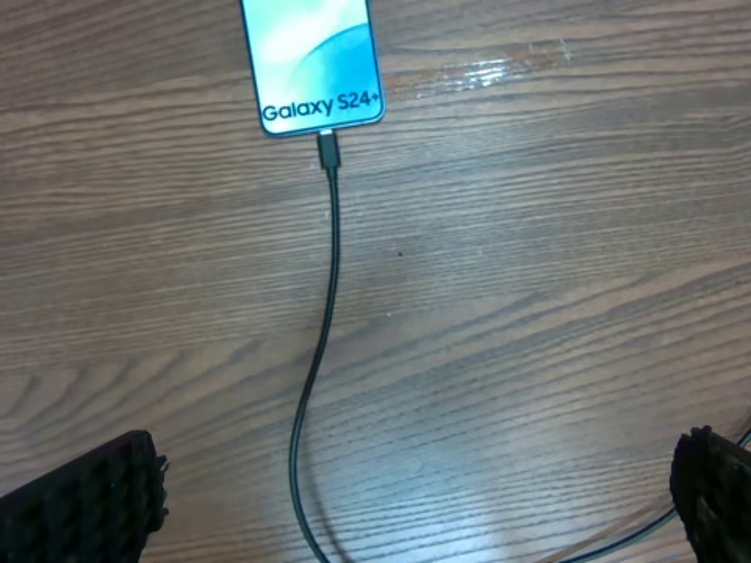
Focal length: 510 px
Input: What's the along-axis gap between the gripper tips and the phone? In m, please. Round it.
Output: 0.26 m
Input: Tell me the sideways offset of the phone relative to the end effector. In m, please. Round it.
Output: left by 0.06 m
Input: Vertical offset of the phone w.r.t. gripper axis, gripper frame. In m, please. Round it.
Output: up by 0.07 m
